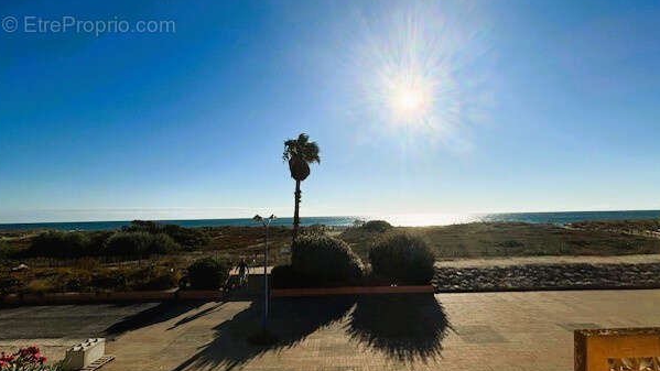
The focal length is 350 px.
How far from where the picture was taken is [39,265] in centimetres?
2786

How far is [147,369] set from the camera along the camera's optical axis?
36.4 ft

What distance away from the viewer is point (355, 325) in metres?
14.5

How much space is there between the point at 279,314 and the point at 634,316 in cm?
1557

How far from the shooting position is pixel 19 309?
1869 centimetres

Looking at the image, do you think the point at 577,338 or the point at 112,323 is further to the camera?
the point at 112,323

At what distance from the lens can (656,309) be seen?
15.6 m

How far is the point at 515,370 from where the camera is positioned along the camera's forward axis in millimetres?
10172

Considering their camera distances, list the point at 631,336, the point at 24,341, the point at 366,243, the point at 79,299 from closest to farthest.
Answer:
the point at 631,336, the point at 24,341, the point at 79,299, the point at 366,243

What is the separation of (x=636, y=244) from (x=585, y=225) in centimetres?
3606

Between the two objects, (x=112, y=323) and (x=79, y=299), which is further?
(x=79, y=299)

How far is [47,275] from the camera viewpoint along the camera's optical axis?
2269 cm

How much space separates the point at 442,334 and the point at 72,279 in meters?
21.6

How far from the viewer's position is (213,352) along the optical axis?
12188mm

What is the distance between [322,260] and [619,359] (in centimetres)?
1528

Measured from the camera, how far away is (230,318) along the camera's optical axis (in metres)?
16.0

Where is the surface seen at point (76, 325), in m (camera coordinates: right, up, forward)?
(-11.39, -6.31, 15.88)

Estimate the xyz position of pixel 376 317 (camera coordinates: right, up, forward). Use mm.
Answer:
(2063, -5880, 15422)

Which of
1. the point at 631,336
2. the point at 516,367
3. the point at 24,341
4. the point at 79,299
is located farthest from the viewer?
the point at 79,299

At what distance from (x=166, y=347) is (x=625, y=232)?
55066 mm

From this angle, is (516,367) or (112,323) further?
(112,323)

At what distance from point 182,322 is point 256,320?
334 centimetres

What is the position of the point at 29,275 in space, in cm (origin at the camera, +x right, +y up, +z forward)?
(-1910, -576, 2249)
